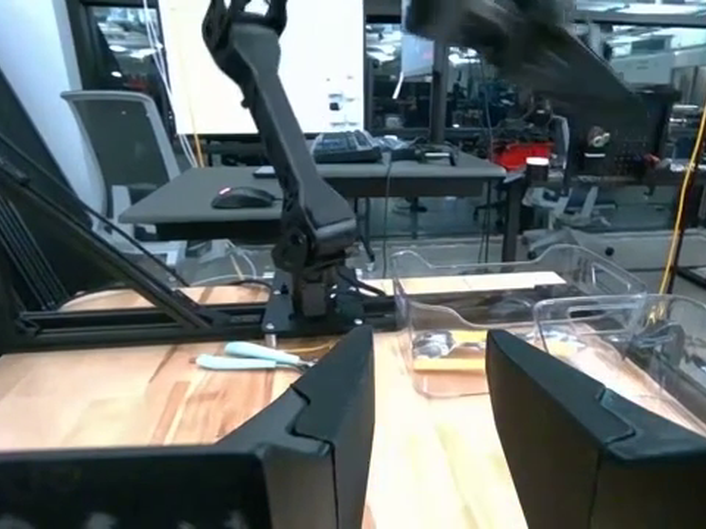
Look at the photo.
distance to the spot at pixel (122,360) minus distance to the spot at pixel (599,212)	-285 cm
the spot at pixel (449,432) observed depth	43 cm
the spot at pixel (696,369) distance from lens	45 cm
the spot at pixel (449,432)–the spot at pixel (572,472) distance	39 cm
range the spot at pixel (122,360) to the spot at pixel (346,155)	68 cm
